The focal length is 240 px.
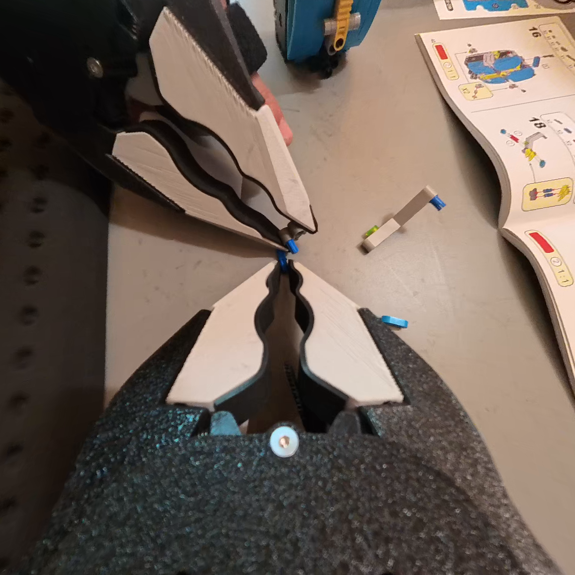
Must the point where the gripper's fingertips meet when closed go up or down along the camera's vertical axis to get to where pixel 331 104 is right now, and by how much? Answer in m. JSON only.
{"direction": "up", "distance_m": 0.127}

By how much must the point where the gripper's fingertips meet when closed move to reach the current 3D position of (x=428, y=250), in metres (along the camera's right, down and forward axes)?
(0.095, -0.009, 0.009)

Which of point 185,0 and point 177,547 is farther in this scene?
point 185,0

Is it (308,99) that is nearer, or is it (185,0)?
(185,0)

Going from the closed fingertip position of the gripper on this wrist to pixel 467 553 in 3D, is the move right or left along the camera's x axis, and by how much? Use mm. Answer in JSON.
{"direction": "right", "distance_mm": 29}

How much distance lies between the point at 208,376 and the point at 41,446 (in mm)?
112

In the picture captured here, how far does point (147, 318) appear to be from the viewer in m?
0.15

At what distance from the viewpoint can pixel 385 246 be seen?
161 mm

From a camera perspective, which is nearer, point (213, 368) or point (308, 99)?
point (213, 368)

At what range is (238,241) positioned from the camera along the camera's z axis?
0.16 meters

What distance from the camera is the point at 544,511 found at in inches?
5.02

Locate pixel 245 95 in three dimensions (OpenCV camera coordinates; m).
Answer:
(-0.016, -0.075, 0.094)

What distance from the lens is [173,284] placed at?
0.15 m

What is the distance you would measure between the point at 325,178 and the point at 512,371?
16.9cm

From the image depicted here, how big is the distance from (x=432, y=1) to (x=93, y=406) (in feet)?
1.32

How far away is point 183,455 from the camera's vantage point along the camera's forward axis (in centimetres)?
4.9

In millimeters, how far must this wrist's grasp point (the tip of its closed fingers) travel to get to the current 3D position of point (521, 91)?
225

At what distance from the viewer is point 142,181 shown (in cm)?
12.4

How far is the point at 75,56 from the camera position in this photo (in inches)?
3.54

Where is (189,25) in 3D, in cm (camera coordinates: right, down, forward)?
(-3.3, -8.9, 8.2)

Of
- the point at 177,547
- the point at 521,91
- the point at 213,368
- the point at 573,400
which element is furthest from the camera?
the point at 521,91

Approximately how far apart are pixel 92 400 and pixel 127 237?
0.10m

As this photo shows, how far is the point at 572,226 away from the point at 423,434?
0.644ft

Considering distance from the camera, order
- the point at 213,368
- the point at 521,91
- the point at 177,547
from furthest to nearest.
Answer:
the point at 521,91 > the point at 213,368 > the point at 177,547

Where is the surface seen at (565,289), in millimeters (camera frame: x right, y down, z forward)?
(165, 1, 143)

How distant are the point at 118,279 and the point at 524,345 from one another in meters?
0.25

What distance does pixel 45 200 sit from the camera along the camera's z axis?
140mm
